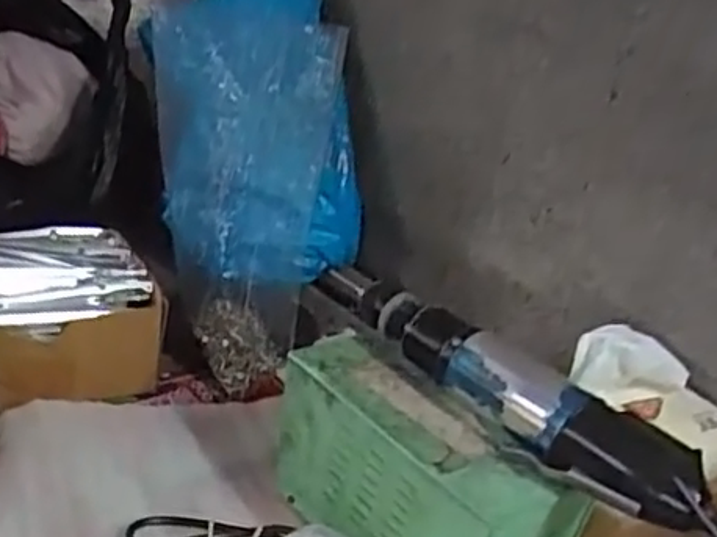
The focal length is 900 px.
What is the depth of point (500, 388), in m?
0.447
